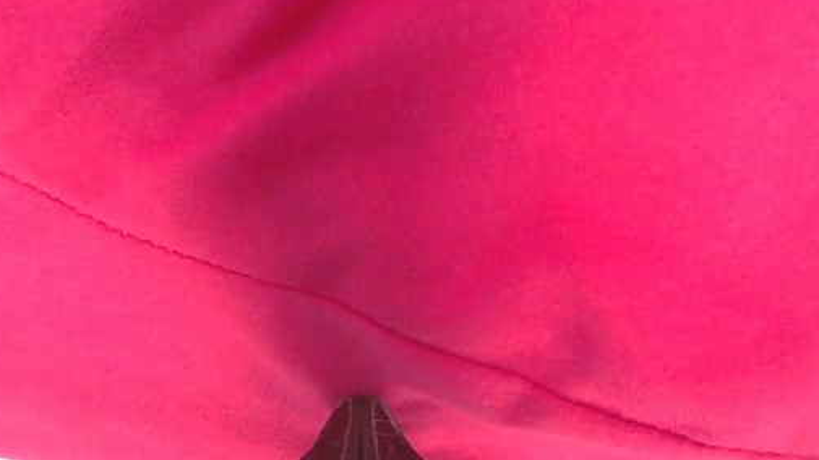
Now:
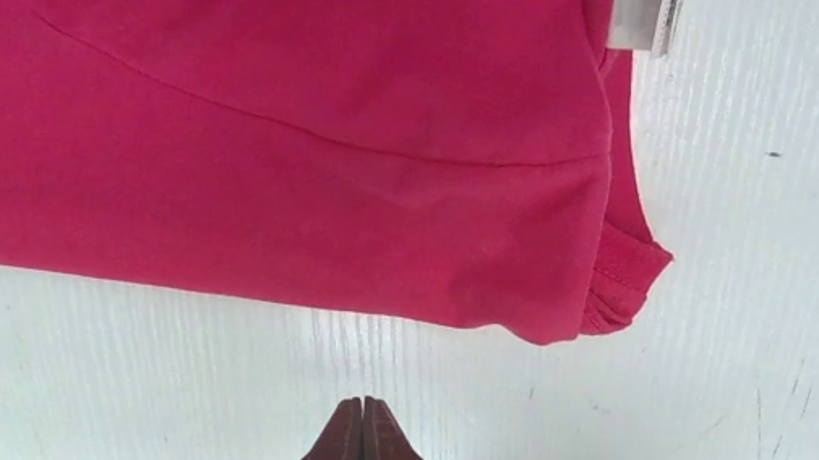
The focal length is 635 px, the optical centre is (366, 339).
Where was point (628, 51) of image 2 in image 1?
out of view
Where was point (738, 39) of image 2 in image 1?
out of view
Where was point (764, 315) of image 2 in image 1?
out of view
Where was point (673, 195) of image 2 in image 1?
out of view
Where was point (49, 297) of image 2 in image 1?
out of view
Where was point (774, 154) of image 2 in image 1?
out of view
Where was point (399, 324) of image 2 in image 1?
out of view
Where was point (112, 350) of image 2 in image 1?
out of view
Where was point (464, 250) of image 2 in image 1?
out of view
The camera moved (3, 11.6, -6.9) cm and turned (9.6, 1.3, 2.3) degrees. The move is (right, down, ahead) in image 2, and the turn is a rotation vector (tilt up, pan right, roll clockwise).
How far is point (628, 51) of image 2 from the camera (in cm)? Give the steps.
Match in image 1: out of view, so can't triangulate
Depth ~ 20.0 cm
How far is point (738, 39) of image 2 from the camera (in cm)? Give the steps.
Match in image 1: out of view, so can't triangulate
Depth ~ 20.4 cm
